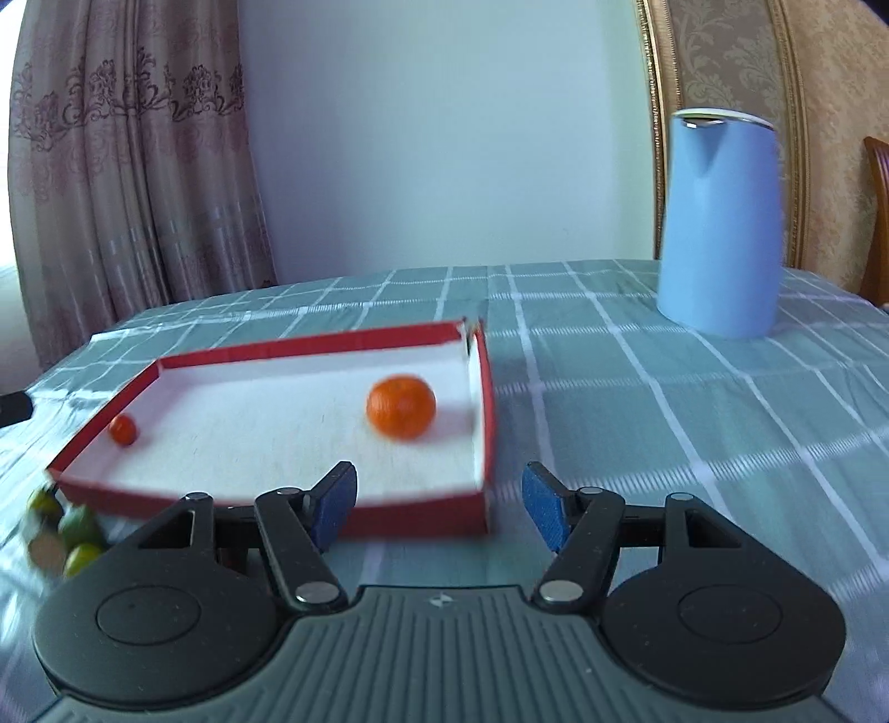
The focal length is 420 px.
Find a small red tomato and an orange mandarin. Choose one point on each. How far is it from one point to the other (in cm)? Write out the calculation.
Small red tomato: at (123, 428), depth ~ 26.9 cm
Orange mandarin: at (401, 407), depth ~ 25.0 cm
Gap in the image plane ~ 24.0 cm
Depth gap = 26.9 - 25.0 = 1.9 cm
Distance = sqrt(gap in the image plane**2 + depth gap**2) = sqrt(24.0**2 + 1.9**2) = 24.1 cm
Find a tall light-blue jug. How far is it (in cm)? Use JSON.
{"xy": [720, 222], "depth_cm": 31.4}
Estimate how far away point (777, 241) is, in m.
0.300
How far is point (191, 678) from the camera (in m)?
0.034
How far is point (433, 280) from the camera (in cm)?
58.8
